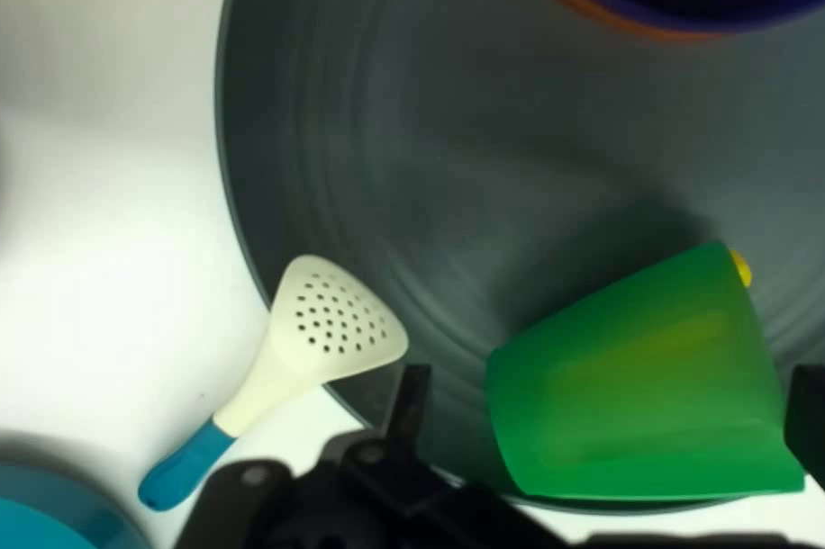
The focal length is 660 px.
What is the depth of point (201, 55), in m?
0.21
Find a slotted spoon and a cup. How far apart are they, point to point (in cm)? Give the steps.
Slotted spoon: pixel (329, 322), depth ~ 19.0 cm
Cup: pixel (639, 382), depth ~ 18.7 cm
Offset across the image ~ 9.0 cm
Depth offset = 19.0 - 18.7 = 0.3 cm
Distance = sqrt(offset across the image**2 + depth offset**2) = sqrt(9.0**2 + 0.3**2) = 9.0 cm
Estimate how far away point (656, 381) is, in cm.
18.4
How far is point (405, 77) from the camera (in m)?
0.21
